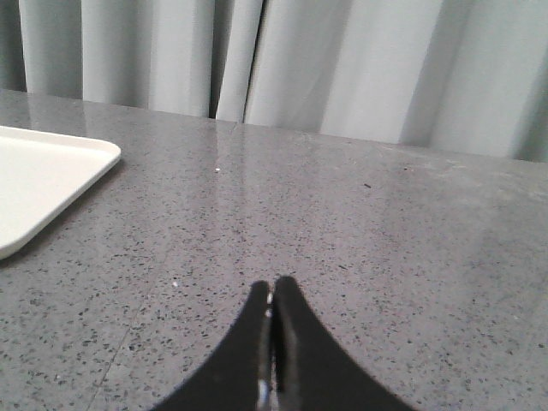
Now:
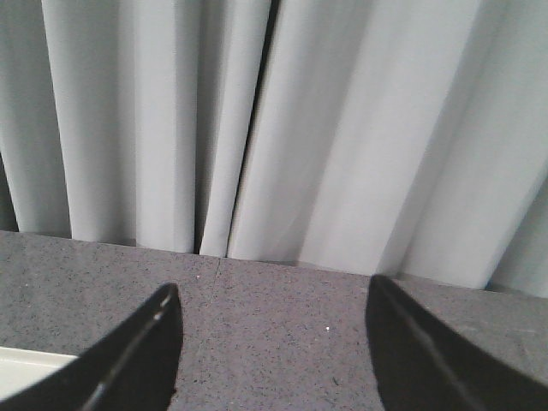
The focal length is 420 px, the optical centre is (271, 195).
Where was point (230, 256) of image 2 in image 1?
[247, 122]
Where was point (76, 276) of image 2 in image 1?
[86, 114]
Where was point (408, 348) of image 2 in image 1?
on the gripper
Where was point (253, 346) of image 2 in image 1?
[274, 164]
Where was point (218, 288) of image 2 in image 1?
[235, 135]
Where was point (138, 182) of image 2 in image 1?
[155, 33]
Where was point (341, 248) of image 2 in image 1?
[361, 118]
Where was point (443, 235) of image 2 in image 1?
[468, 101]
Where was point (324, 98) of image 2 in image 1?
out of view
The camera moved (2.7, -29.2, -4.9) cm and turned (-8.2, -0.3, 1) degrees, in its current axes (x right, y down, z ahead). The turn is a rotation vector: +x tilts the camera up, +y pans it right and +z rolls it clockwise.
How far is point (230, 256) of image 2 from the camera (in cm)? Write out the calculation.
Same point in image 1: (247, 122)
Lens distortion: small
Corrected for the turn = (247, 122) rotated by (8.2, 0.3, -1) degrees = (247, 59)
Disparity in y = 59 - 256 = -197 px
Pixels from centre = 59 - 195 = -136 px
Depth = (focal length * move down - pixels from centre * move ahead) / disparity = (420 * (-29.2) - (-136) * (-4.9)) / (-197) = (-12264 - 666.4) / (-197) = -12930.4 / (-197) = 65.6 cm
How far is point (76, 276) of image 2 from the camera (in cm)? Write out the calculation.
Same point in image 1: (86, 114)
Lens distortion: small
Corrected for the turn = (86, 114) rotated by (8.2, 0.3, -1) degrees = (80, 53)
Disparity in y = 53 - 276 = -223 px
Pixels from centre = 53 - 195 = -142 px
Depth = (focal length * move down - pixels from centre * move ahead) / disparity = (420 * (-29.2) - (-142) * (-4.9)) / (-223) = (-12264 - 695.8) / (-223) = -12959.8 / (-223) = 58.1 cm
